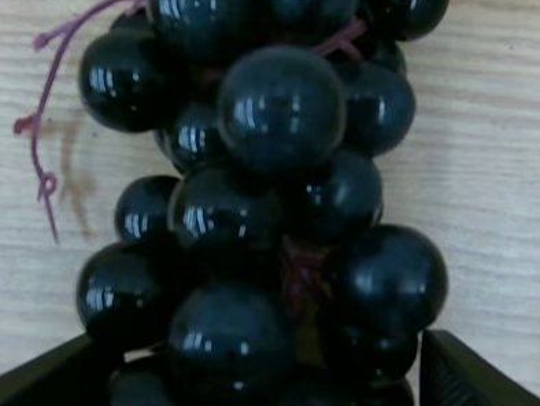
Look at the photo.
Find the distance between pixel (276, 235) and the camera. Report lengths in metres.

0.094

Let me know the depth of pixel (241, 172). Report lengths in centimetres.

9.4

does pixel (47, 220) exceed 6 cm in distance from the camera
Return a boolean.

True

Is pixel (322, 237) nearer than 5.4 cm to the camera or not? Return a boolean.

False

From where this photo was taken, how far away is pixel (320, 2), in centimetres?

10.0

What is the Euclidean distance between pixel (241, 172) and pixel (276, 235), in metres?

0.012

